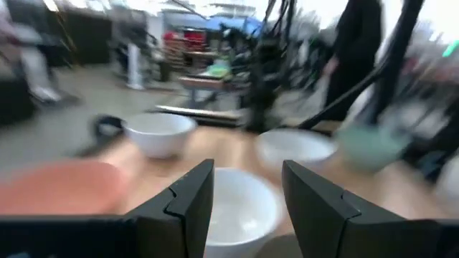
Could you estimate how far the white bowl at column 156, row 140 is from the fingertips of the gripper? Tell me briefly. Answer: Distance is 39.7 cm.
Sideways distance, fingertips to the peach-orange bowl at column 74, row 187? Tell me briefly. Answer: 24.4 cm left.
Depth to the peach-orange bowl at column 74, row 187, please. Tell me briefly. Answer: Depth: 34.1 cm.
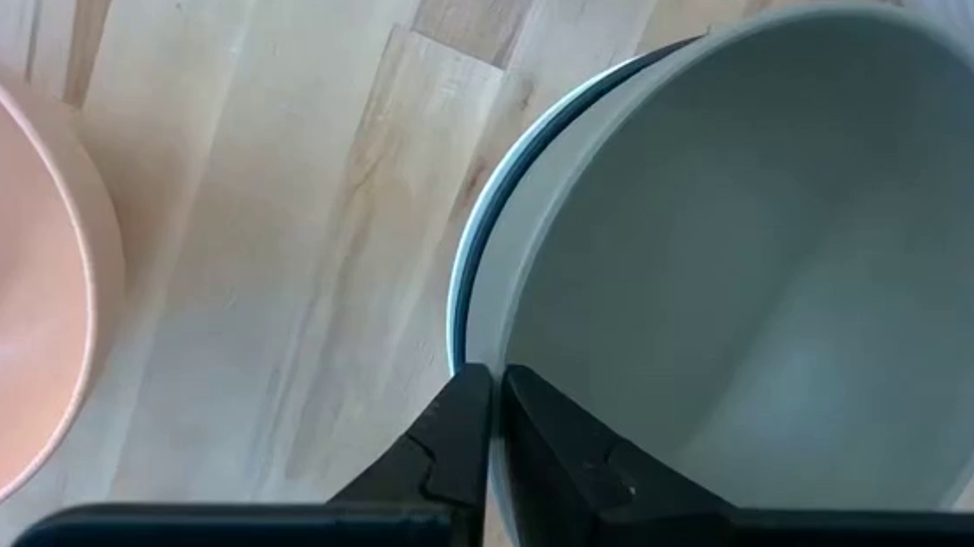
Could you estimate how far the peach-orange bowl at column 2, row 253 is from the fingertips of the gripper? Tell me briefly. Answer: Distance is 20.2 cm.
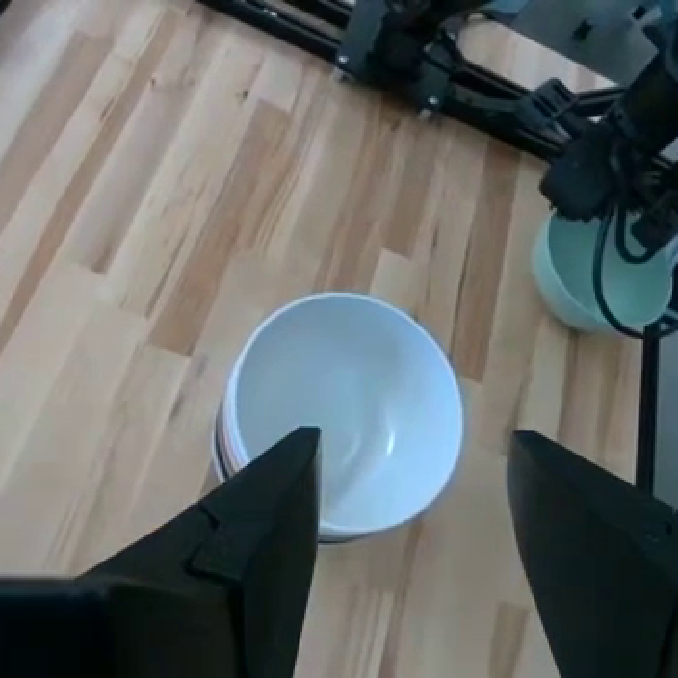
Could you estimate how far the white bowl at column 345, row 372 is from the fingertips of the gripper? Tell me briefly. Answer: Distance is 32.6 cm.
